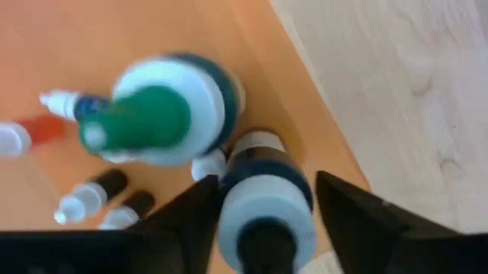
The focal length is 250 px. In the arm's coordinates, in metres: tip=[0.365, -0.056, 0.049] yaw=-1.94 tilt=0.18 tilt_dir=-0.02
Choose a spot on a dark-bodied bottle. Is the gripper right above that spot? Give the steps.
Dark-bodied bottle: at (264, 202)
Where the gripper would land: (268, 180)
Offset right in the picture ≈ -0.003 m
Offset up in the picture ≈ 0.010 m, after correcting for the viewing angle (in raw pixels, the point is below the landing spot)
Picture right, in the arm's axes = (cos(yaw), sin(yaw)) = (cos(-1.94), sin(-1.94)) = (-0.361, -0.933)
Picture up, in the arm's axes = (-sin(yaw), cos(yaw)) = (0.933, -0.361)
Move = offset right × picture right + offset up × picture up = -0.003 × (-0.361, -0.933) + 0.010 × (0.933, -0.361) = (0.010, -0.001) m
New position = tip + move = (0.365, -0.056) + (0.010, -0.001) = (0.375, -0.057) m
Distance to move = √(0.010² + (-0.001)²) = 0.010 m
Lined up (within 0.02 m)? 0.010 < 0.02, so yes
